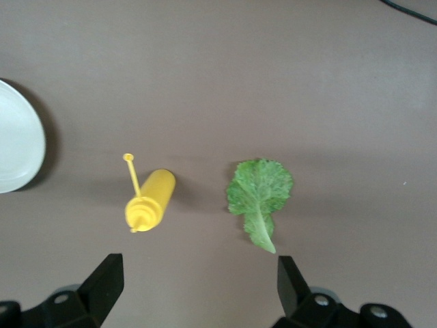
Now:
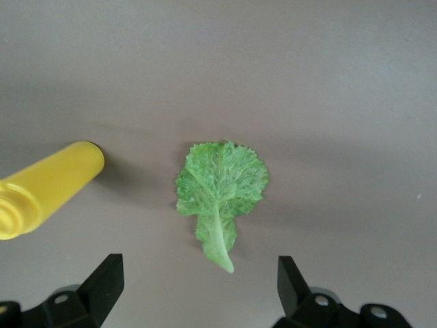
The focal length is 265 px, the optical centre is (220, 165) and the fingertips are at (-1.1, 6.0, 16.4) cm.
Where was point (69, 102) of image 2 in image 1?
[150, 143]
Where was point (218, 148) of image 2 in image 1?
[255, 164]
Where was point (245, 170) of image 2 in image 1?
[275, 177]
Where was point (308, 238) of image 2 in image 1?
[327, 223]
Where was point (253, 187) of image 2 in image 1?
[283, 189]
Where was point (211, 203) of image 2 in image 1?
[254, 203]
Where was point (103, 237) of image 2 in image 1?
[176, 238]
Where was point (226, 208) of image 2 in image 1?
[264, 206]
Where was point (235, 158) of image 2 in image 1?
[267, 169]
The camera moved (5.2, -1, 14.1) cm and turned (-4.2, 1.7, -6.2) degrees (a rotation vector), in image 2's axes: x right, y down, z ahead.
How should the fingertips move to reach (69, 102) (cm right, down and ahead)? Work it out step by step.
Same point in image 1: (150, 143)
Lens distortion: small
With the camera's turn undone = (150, 143) rotated by (4.2, -1.7, 6.2) degrees = (145, 115)
Parallax in x = 145 - 69 = 76 px
Pixels from centre = 145 - 220 = -75 px
Depth = (focal length * move right - pixels from centre * move ahead) / parallax = (265 * 5.2 - (-75) * 14.1) / 76 = (1378 - (-1057.5)) / 76 = 2435.5 / 76 = 32.0 cm
Right of the camera: about -18.4 cm
Down from the camera: about -7.7 cm
Offset = (right, down, depth) - fingertips = (-18.4, -7.7, 32.0) - (-1.1, 6.0, 16.4) = (-17.3, -13.7, 15.6) cm
If I closed now, would that point be between the fingertips? no
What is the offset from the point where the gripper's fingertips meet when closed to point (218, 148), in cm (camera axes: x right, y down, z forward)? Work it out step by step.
Same point in image 1: (255, 164)
Lens distortion: small
With the camera's turn undone = (255, 164) rotated by (4.2, -1.7, 6.2) degrees = (248, 148)
Parallax in x = 248 - 218 = 30 px
Pixels from centre = 248 - 220 = 28 px
Depth = (focal length * move right - pixels from centre * move ahead) / parallax = (265 * 5.2 - 28 * 14.1) / 30 = (1378 - 394.8) / 30 = 983.2 / 30 = 32.8 cm
Right of the camera = (x - centre x) * depth / focal length = (218 - 220) * 32.8 / 265 = -0.2 cm
Down from the camera = (y - centre y) * depth / focal length = (148 - 165) * 32.8 / 265 = -2.1 cm
Offset = (right, down, depth) - fingertips = (-0.2, -2.1, 32.8) - (-1.1, 6.0, 16.4) = (0.9, -8.1, 16.4) cm
If I closed now, would that point be between the fingertips? no
